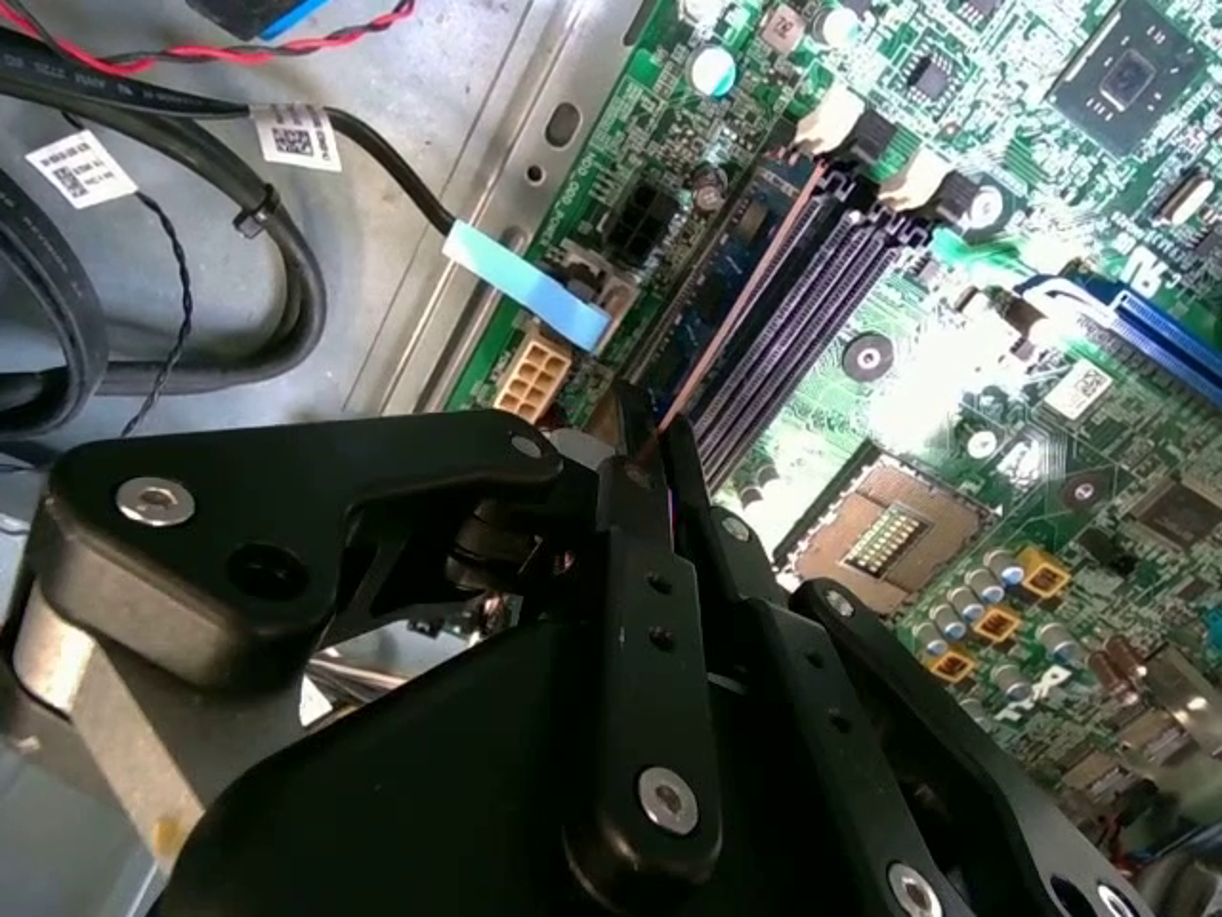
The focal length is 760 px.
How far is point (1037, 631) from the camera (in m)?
0.222
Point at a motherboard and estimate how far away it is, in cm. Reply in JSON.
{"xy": [898, 239], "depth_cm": 15.2}
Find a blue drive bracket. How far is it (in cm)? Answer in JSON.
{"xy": [541, 295], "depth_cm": 14.8}
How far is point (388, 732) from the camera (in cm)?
6.6
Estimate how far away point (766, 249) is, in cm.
15.7
